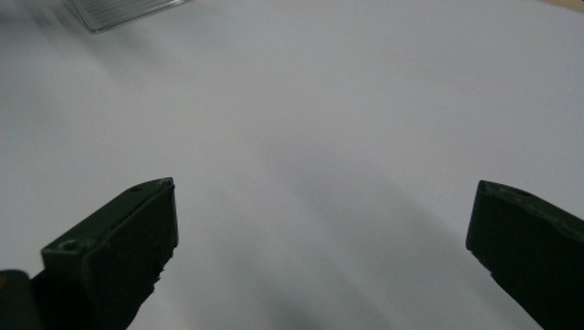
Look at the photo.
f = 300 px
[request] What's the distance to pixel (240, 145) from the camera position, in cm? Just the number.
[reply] 19.3
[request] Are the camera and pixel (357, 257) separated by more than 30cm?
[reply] No
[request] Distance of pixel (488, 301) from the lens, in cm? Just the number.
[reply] 13.1
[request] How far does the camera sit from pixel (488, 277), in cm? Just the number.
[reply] 13.8
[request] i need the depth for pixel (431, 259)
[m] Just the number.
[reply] 0.144
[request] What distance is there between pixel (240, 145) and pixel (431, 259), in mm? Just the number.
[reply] 126
